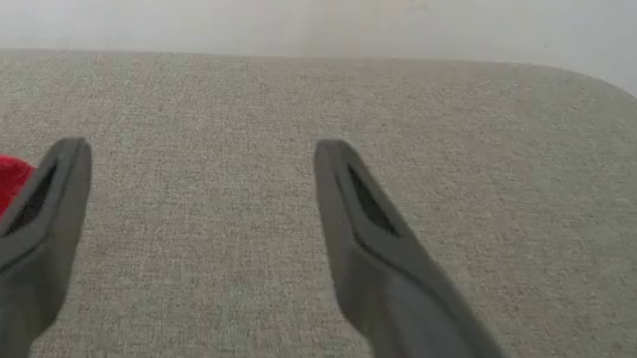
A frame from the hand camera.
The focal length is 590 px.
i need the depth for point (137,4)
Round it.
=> 19 inches from the camera.
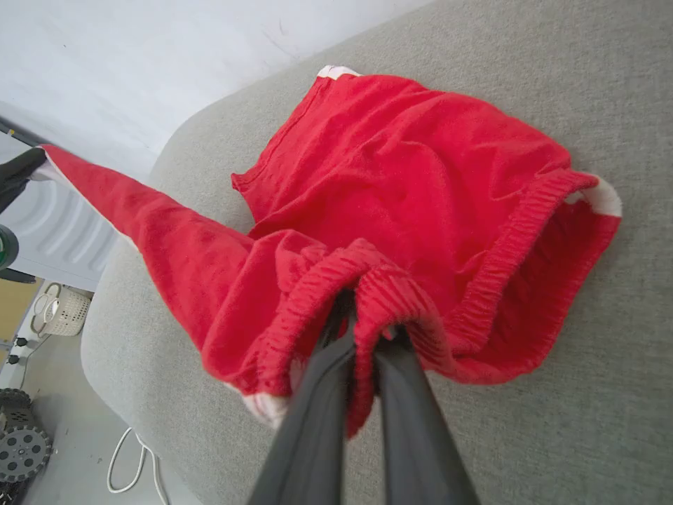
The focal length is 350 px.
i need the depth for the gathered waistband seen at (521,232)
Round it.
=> 5 inches from the camera.
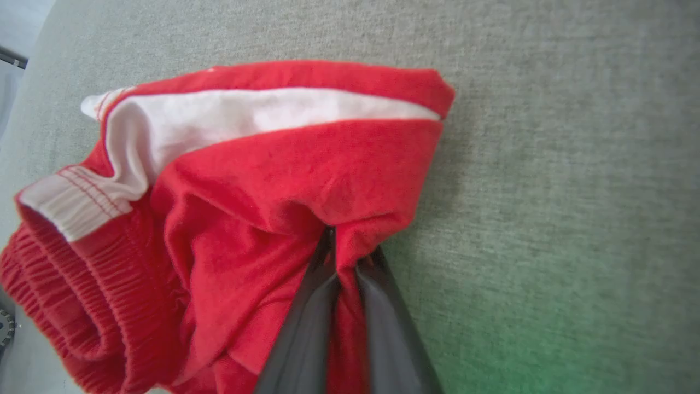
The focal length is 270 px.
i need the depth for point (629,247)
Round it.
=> 3 inches from the camera.
